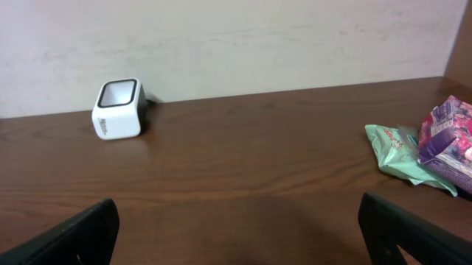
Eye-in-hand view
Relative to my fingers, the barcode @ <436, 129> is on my right.
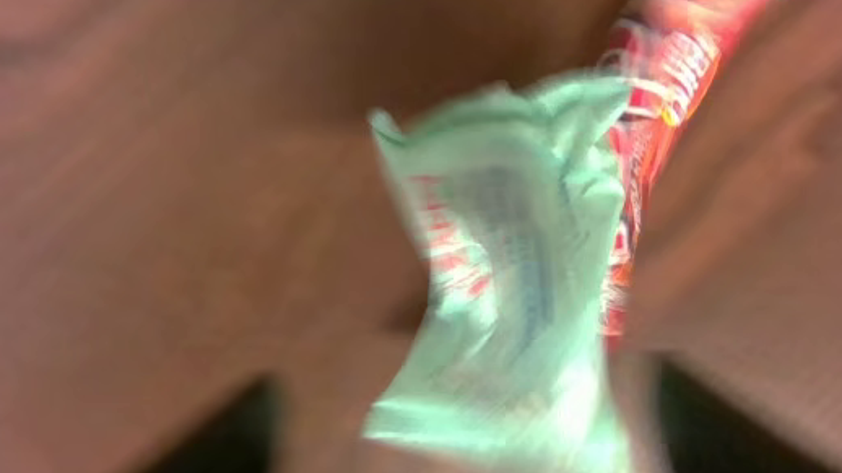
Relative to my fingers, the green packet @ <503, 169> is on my right.
